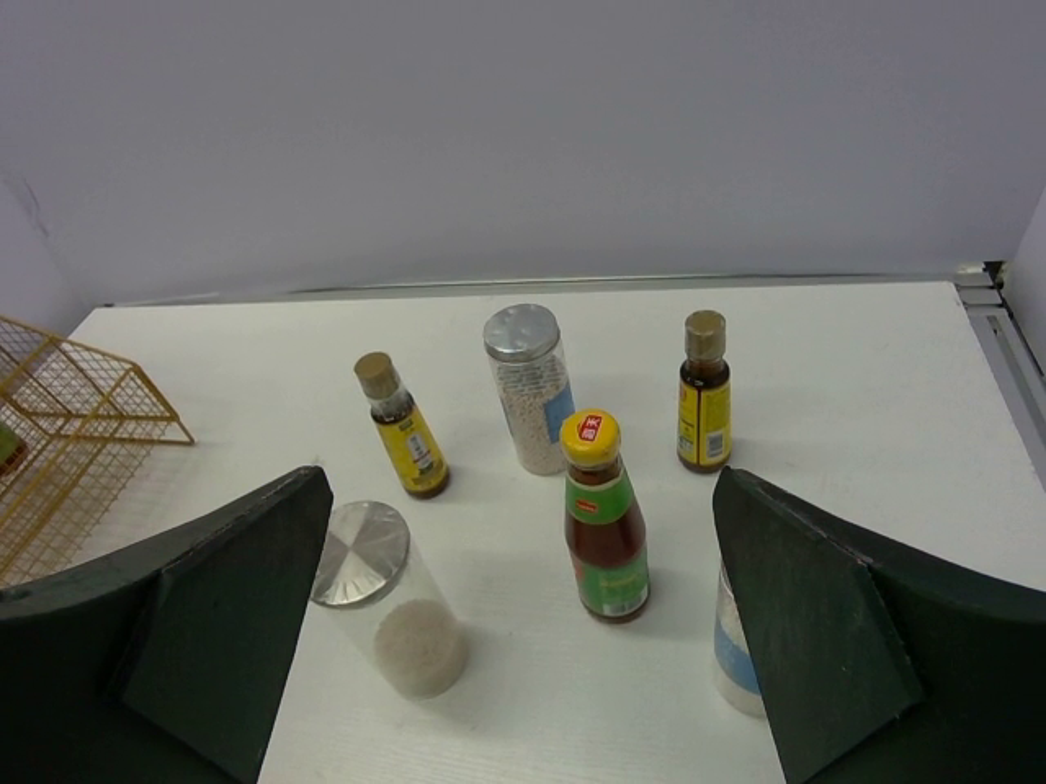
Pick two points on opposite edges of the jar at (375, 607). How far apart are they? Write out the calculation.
Actual span ≈ 5.8 cm
Edge pixels: (341, 626), (430, 578)
Apparent span = √((430 - 341)² + (626 - 578)²) = 101 px
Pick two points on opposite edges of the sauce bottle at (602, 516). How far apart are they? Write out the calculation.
Actual span ≈ 4.6 cm
Edge pixels: (566, 519), (641, 514)
Apparent span = √((641 - 566)² + (519 - 514)²) = 75 px
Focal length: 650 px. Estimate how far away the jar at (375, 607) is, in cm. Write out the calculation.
Distance from the camera = focal length · actual span / apparent span = 650 · 5.8 / 101 = 37.3 cm
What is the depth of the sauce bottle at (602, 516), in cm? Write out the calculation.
Distance from the camera = focal length · actual span / apparent span = 650 · 4.6 / 75 = 39.9 cm
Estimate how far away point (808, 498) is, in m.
0.503
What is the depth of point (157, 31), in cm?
64.2
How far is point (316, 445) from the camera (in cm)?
64.7
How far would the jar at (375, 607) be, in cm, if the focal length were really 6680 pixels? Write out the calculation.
Distance from the camera = focal length · actual span / apparent span = 6680 · 5.8 / 101 = 383.6 cm
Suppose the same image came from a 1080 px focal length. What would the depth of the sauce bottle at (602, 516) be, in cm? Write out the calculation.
Distance from the camera = focal length · actual span / apparent span = 1080 · 4.6 / 75 = 66.2 cm
